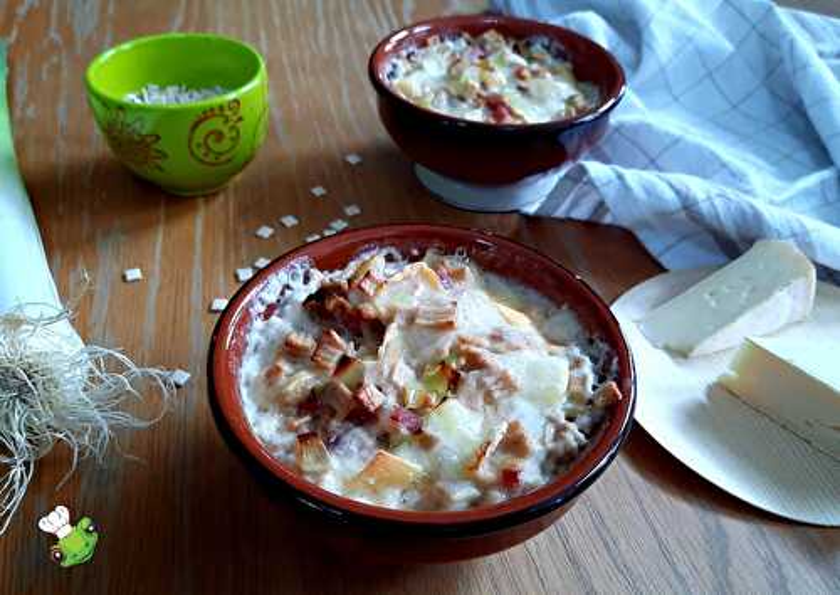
camera-to-cheese wedge at column 736, row 301 distance: 53 cm.
camera-to-red ceramic bowl at column 420, row 525 distance: 37 cm.
camera-to-green ceramic cup at column 182, row 126 distance: 56 cm.
camera-to-pixel column 703, row 316 distance: 53 cm.
